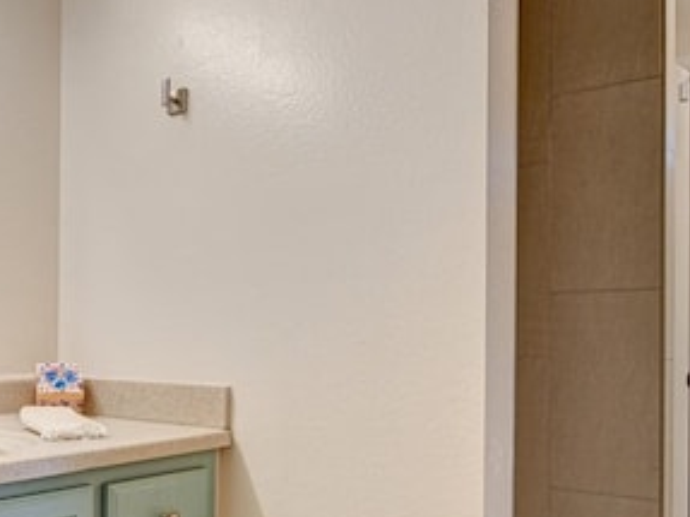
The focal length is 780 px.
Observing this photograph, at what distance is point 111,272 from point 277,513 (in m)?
0.76

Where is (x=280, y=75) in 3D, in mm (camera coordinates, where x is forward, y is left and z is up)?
(1716, 147, 386)

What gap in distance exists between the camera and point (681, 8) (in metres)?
3.44

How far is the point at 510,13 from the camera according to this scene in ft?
4.95

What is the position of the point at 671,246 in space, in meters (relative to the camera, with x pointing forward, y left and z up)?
(2.55, -0.94, 0.02)

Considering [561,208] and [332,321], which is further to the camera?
[561,208]

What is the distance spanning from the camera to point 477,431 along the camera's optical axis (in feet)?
4.62

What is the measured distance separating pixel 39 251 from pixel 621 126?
1.74 metres

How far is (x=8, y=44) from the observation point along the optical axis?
6.50 feet

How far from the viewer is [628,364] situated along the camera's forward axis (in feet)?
8.20

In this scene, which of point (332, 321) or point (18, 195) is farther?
point (18, 195)

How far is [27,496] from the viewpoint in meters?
1.25

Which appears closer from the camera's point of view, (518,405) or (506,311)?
(506,311)

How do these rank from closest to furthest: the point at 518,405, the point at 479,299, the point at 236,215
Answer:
the point at 479,299 < the point at 236,215 < the point at 518,405

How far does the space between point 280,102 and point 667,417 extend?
4.96 feet

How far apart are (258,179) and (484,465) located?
2.47 feet

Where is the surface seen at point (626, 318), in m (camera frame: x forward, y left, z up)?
(2.52, -0.81, -0.19)

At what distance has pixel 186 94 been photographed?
6.04 ft

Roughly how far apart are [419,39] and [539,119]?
122 cm

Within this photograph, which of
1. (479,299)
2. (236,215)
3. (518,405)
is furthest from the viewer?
(518,405)

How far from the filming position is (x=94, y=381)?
191 centimetres

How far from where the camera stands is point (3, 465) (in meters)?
1.19

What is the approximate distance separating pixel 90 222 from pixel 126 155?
214 millimetres
